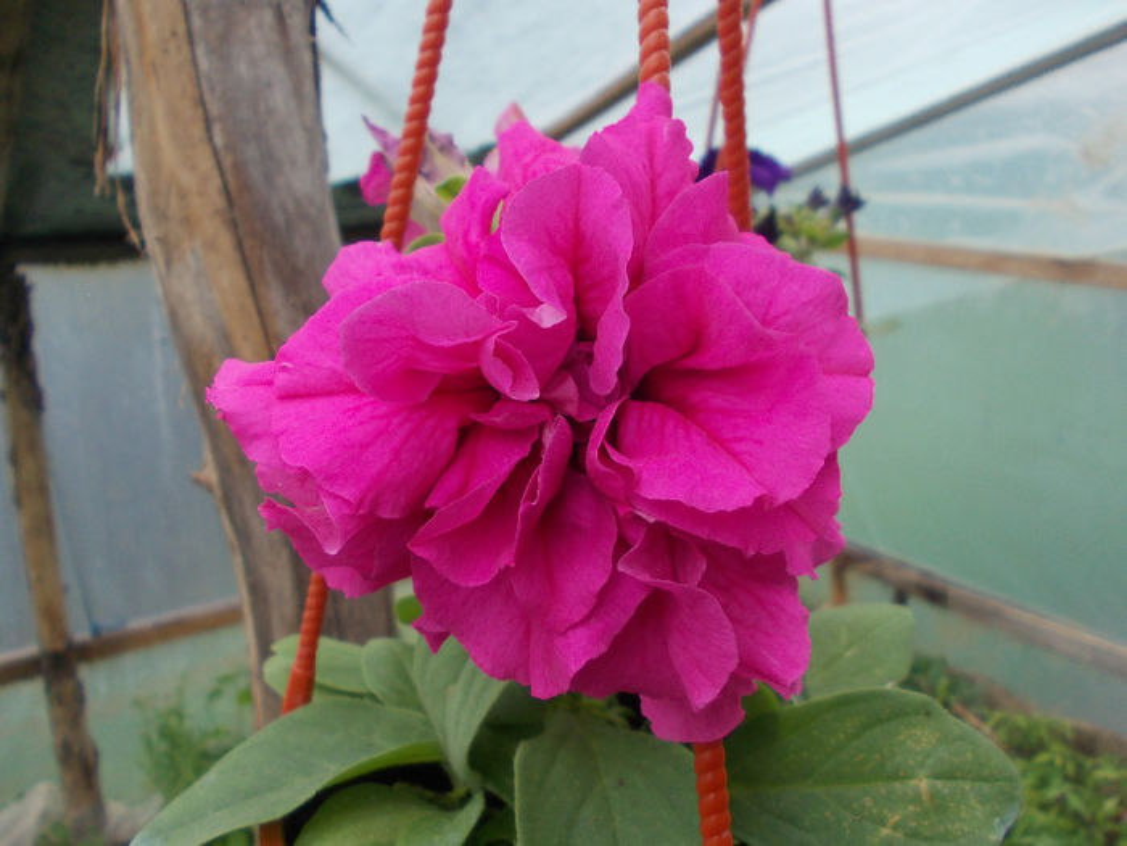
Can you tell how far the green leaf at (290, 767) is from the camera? 0.177 meters
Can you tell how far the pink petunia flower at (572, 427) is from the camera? 0.144 meters
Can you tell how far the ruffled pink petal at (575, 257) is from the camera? 0.142 meters
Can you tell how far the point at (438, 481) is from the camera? 0.141 meters
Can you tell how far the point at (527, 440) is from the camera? 0.140 meters
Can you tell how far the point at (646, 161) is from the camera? 0.151 meters
